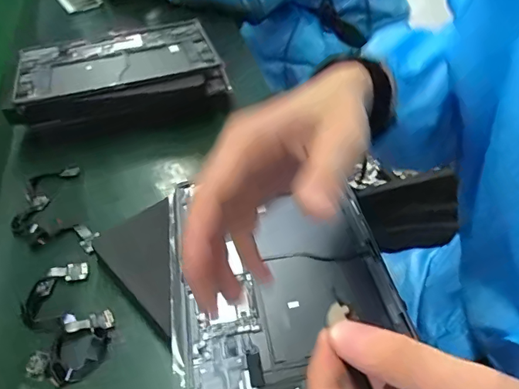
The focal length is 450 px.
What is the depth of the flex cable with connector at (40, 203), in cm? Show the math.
Edge pixels: (79, 167), (80, 245)
Real size ≈ 8.3 cm
Size in pixels = √((80 − 79)² + (245 − 167)²) = 78 px
Depth = focal length × real size ÷ size in pixels = 450 × 8.3 ÷ 78 = 47.9 cm
